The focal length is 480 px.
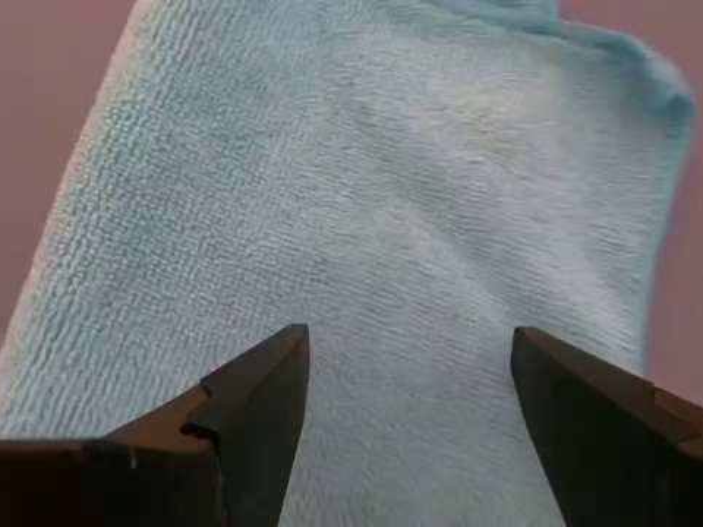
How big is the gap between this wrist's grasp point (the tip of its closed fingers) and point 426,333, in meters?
0.029

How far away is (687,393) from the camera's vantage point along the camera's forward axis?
0.405 feet

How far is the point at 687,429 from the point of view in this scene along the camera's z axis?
0.197 feet

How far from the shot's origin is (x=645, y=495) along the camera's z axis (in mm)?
62

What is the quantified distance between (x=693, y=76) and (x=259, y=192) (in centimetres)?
14.8

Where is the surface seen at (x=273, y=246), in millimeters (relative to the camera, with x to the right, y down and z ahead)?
(-24, -5, 144)

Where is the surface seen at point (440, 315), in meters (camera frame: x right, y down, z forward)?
(0.026, 0.015, 0.137)

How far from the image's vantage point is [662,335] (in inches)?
5.08

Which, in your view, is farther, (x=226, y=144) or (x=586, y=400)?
(x=226, y=144)

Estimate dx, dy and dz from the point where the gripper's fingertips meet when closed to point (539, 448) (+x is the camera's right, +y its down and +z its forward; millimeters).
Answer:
(24, 17, -18)

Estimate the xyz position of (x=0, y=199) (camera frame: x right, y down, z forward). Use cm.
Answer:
(-10.5, -1.9, 14.3)

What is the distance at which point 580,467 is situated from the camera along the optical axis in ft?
0.251

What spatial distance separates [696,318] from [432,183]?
8.4cm

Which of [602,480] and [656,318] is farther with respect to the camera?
[656,318]

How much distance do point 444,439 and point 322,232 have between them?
6.9 cm

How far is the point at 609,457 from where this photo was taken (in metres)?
0.069

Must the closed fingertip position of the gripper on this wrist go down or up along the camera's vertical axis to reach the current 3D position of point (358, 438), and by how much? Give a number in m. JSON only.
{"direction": "down", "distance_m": 0.029}

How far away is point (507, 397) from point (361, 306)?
4.8 centimetres

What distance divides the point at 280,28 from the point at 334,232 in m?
0.069

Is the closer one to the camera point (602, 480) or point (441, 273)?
point (602, 480)

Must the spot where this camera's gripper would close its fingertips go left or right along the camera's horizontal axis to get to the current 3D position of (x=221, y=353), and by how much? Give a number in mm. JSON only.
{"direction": "left", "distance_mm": 51}

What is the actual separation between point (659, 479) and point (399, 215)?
0.318ft

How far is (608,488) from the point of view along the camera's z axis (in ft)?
0.228

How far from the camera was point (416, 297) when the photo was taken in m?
0.137

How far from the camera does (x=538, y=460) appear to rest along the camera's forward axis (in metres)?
0.124
